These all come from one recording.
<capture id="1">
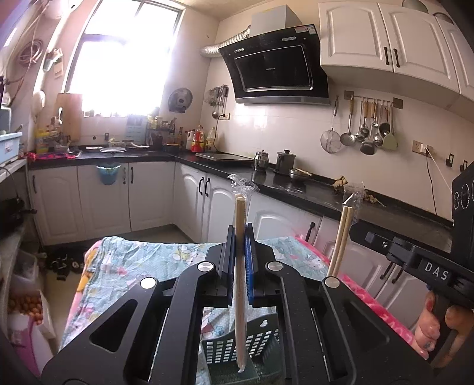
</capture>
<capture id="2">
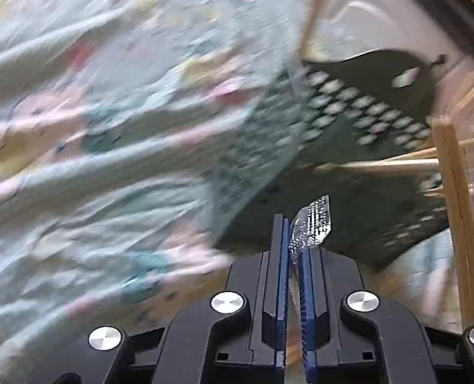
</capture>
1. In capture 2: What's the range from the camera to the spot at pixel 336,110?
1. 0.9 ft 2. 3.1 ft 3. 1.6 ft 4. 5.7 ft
1.
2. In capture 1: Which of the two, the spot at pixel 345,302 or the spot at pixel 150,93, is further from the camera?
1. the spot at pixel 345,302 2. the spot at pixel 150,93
2.
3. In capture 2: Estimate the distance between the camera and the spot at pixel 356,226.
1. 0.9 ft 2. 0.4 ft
1.
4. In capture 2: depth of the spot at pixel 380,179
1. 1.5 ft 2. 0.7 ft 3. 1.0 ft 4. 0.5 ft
2.
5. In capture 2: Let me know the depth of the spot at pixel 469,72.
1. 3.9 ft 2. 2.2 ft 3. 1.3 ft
2.
